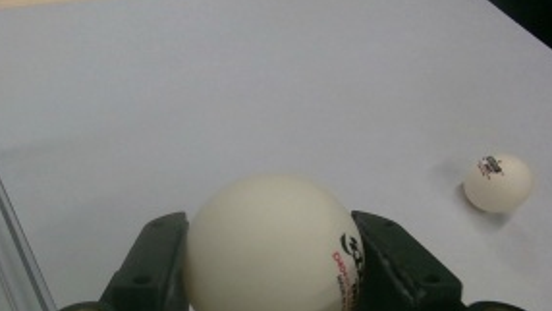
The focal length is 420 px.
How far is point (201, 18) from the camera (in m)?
0.334
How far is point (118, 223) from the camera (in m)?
0.218
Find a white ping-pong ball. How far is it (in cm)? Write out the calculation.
Position in the image: (498, 182)
Opposite edges: (498, 155), (498, 211)
Size in the image = 211 - 155 = 56 px
Real size ~ 3.7 cm
Distance = focal length * real size / size in the image = 420 * 3.7 / 56 = 27.8 cm
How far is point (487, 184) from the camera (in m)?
0.270
